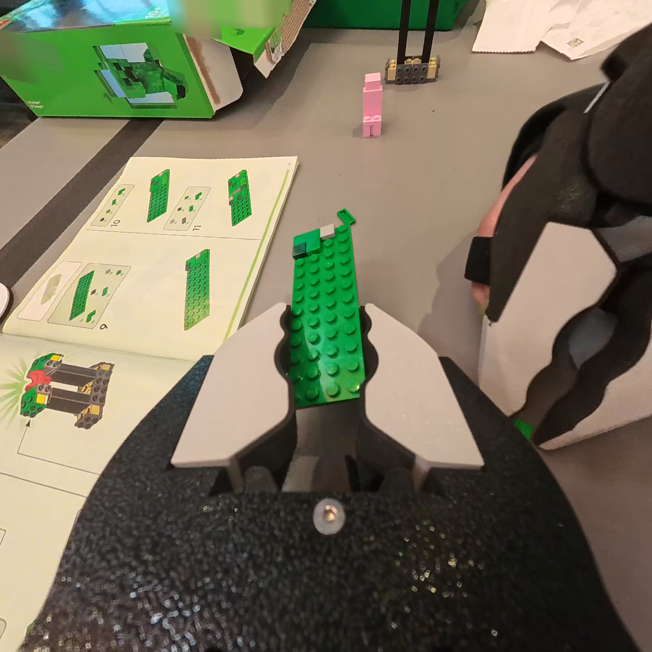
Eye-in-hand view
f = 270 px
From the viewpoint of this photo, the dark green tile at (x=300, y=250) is 6 in away.
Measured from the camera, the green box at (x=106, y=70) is 11 in away.
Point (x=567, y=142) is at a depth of 4 in.
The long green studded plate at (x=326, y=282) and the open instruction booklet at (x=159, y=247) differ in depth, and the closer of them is the long green studded plate.
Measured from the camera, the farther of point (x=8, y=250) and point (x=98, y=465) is point (x=8, y=250).
